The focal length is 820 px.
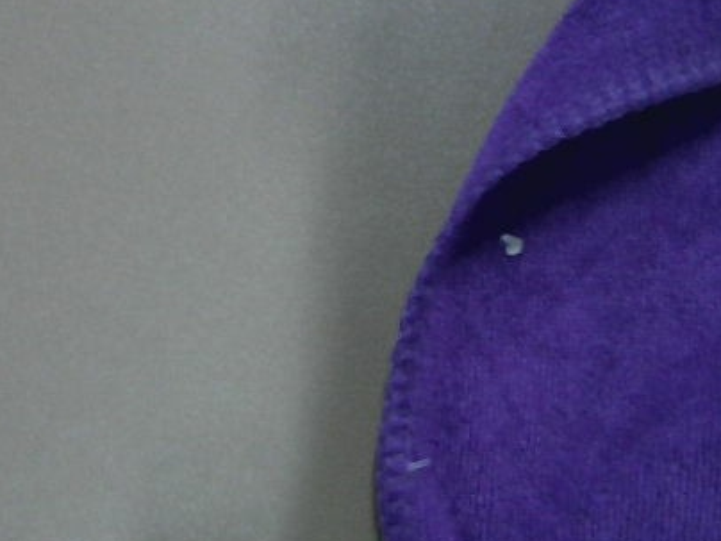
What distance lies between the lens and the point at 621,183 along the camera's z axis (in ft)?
0.513

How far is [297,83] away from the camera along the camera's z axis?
0.158 meters

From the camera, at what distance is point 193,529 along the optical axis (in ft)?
0.489

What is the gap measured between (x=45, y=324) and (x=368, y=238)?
0.197 feet

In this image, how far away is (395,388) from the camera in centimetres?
14.4

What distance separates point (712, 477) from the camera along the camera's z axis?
0.140 meters

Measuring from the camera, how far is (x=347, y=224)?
0.512ft

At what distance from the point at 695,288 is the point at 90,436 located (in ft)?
0.377

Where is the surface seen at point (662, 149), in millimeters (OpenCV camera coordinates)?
(58, -23, 157)

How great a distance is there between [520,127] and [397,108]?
2.7 cm

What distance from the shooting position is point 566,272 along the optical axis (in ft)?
0.506

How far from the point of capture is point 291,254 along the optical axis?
15.5 centimetres

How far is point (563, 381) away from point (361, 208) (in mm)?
50

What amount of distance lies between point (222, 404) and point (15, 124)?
0.063m

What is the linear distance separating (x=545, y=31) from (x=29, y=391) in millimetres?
117

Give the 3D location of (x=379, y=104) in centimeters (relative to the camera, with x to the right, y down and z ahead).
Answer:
(0.4, -3.1, 15.9)

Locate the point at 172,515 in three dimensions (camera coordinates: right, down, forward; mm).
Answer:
(-34, 44, 149)

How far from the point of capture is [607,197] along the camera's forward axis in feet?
0.511
